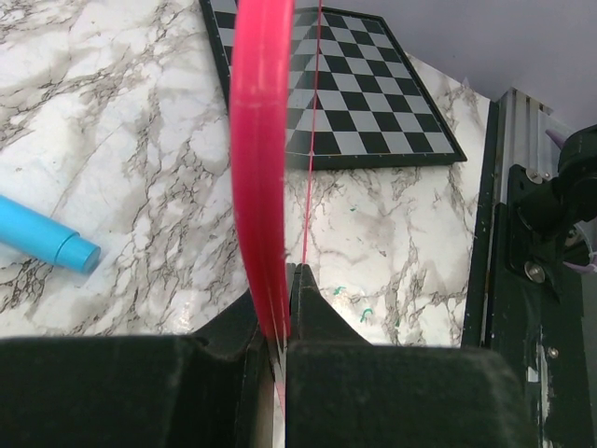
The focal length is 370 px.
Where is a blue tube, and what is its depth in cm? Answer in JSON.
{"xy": [25, 229], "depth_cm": 27.3}
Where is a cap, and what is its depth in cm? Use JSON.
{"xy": [77, 254], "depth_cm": 28.1}
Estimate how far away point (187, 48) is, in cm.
46.8
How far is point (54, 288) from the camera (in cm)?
28.5
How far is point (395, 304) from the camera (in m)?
0.376
